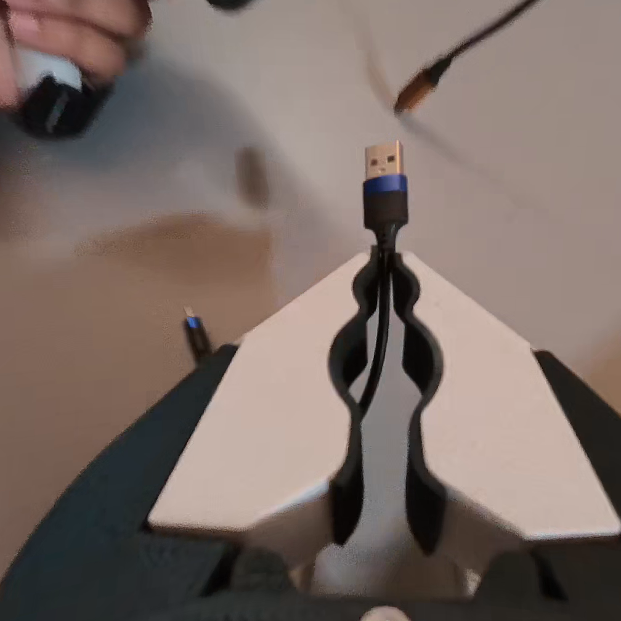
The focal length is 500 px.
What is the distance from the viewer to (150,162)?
0.850ft

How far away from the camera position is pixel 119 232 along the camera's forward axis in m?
0.24

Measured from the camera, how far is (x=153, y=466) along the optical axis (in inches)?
3.03

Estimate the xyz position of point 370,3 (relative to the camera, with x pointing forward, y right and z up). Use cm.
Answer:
(28.8, 3.7, 18.3)

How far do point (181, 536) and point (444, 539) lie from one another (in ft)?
0.12

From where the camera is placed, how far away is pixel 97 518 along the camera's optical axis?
0.233 ft

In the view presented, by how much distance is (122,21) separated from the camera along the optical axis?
227 mm

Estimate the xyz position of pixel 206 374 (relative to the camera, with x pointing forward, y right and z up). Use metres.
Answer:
(0.092, -0.017, -0.011)

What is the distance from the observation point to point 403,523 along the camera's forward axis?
175 millimetres

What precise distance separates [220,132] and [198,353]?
11.9 cm

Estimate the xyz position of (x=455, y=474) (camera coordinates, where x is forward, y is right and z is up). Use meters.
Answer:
(0.069, 0.021, -0.023)

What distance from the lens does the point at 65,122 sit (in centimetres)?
24.1

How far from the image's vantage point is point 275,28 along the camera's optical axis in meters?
0.29

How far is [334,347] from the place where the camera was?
9.5cm
